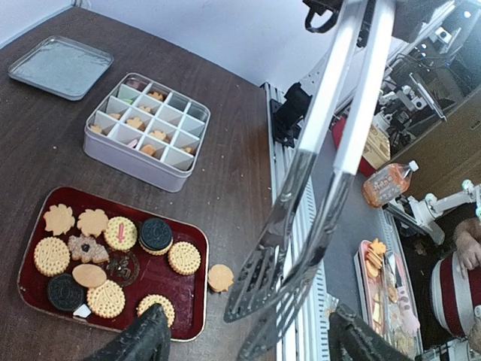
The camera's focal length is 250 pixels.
Nudging the flower-shaped cookie at column 84, row 248 so it sits further from the image's vertical centre line means moving it which way, right or left? -> left
Moving the brown cookie at column 58, row 218 away from the photo's centre by pushing: which side is the pusher on, left or right? -> right
If the robot kept only the right half of the image, would the flower-shaped cookie at column 84, row 248 still be visible? -> no
Pulling the brown cookie at column 58, row 218 to centre it in the picture: is the leading edge its right or left side? -> right
